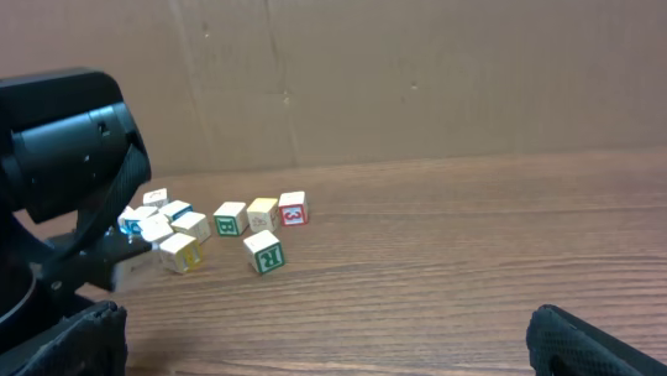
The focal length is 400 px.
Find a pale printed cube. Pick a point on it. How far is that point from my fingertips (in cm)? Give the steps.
Where the fingertips would meet: at (336, 323), depth ~ 9.5 cm
Pale printed cube: at (230, 214), depth ~ 47.7 cm
Ahead = object depth - fingertip depth = 47.7 - 9.5 = 38.2 cm
Right of the fingertips ~ -12.7 cm
Down from the fingertips ~ 1.1 cm
Straight-line distance = sqrt(ahead**2 + right**2 + down**2) = sqrt(38.2**2 + (-12.7)**2 + 1.1**2) = 40.3 cm
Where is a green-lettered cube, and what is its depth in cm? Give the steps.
Pixel: (262, 244)
Opposite edges: (256, 233), (272, 270)
Size in pixels = sqrt((272 - 256)**2 + (270 - 233)**2) = 40 px
Physical size ~ 4.1 cm
Depth = focal length * physical size / size in pixels = 400 * 4.1 / 40 = 41.0 cm
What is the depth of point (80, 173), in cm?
19.4
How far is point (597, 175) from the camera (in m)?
0.507
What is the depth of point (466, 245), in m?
0.412
